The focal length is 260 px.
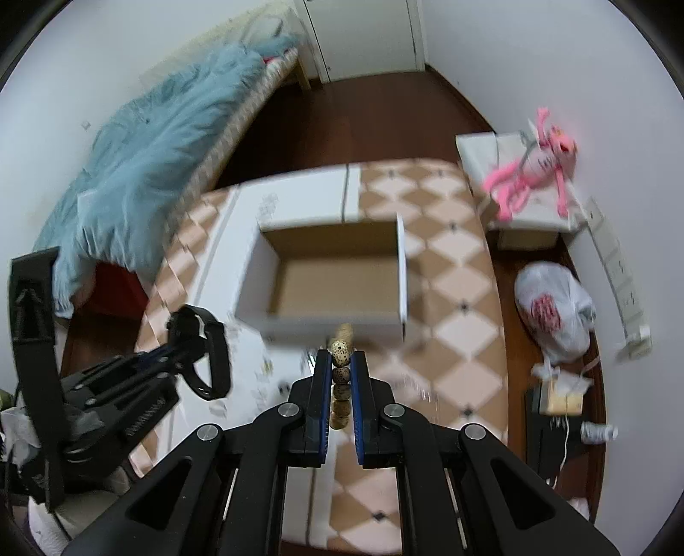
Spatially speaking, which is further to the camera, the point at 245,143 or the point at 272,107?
the point at 272,107

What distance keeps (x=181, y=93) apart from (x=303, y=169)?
1.083 metres

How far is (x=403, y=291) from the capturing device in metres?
0.233

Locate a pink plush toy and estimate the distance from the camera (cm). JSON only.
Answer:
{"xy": [530, 171], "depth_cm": 58.4}

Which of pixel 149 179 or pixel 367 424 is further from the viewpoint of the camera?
pixel 149 179

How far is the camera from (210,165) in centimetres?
63.6

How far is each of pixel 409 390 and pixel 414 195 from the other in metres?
0.280

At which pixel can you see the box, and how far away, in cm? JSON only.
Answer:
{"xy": [334, 323], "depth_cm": 24.8}

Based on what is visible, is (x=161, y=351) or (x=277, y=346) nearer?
(x=161, y=351)

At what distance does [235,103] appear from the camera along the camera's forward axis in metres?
0.730

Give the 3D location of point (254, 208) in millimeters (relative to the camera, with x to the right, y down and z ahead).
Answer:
(-155, -150, 444)

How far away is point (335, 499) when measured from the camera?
21.7 cm

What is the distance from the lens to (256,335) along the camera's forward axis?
0.327 metres

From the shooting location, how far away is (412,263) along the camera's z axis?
324 mm

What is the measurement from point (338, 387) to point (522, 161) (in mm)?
861

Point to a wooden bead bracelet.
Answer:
(341,355)

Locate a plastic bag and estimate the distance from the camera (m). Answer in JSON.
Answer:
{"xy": [556, 312], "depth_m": 0.468}

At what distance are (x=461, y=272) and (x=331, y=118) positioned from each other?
153.6cm

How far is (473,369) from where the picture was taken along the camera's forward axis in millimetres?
250

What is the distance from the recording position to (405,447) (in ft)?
0.193

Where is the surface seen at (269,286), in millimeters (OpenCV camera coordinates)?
(-95, -6, 343)
